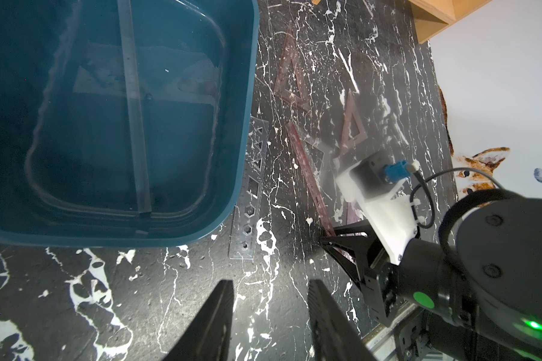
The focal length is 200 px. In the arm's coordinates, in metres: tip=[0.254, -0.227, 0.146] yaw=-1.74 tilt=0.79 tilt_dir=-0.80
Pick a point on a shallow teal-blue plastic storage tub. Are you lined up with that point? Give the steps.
Shallow teal-blue plastic storage tub: pixel (121, 81)
Where the gripper would land, going straight down: (206, 244)
Gap right in the image ≈ -0.084 m
Gap up in the image ≈ 0.145 m
Image right, in the arm's axes = (cos(yaw), sin(yaw)) = (cos(-1.74), sin(-1.74)) = (-0.168, -0.986)
Image up, in the arm's axes = (-sin(yaw), cos(yaw)) = (0.986, -0.168)
Move = gap right * image right + gap up * image up = -0.084 * (-0.168, -0.986) + 0.145 * (0.986, -0.168) = (0.157, 0.058) m
Goal = tip + move = (0.254, -0.227) + (0.157, 0.058) = (0.411, -0.169) m
Length of the move = sqrt(0.157^2 + 0.058^2) = 0.167 m
Lined up (within 0.02 m)? 0.167 >= 0.02, so no
